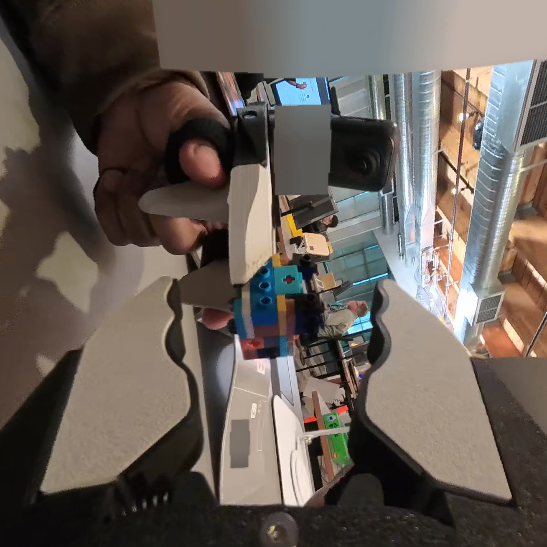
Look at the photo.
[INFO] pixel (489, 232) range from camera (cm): 353.5
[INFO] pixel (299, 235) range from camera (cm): 337.6
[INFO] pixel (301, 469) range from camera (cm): 49.1
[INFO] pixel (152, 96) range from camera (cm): 20.8
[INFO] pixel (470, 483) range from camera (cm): 5.8
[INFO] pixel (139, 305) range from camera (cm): 10.5
